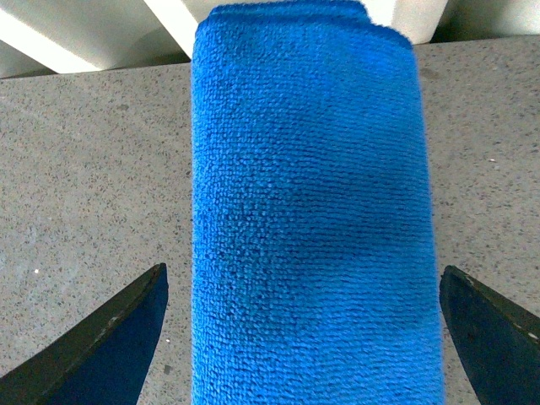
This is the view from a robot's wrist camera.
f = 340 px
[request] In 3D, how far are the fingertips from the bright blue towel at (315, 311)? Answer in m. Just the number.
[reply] 0.019
